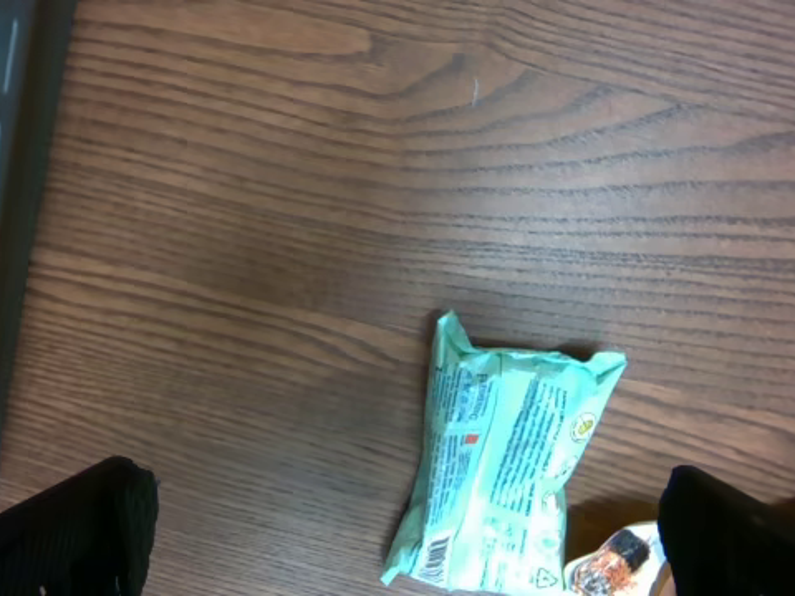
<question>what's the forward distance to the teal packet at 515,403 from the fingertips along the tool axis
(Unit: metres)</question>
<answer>That'd be 0.100 m.</answer>
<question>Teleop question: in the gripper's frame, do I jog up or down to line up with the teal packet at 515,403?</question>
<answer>Move the gripper down.</answer>
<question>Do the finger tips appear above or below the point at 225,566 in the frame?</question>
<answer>In the frame, the finger tips are above the point at 225,566.</answer>
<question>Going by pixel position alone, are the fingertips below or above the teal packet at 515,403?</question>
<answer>In the camera image, the fingertips are below the teal packet at 515,403.</answer>
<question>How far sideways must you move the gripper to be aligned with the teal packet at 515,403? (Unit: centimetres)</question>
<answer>4.5 cm right, roughly.</answer>
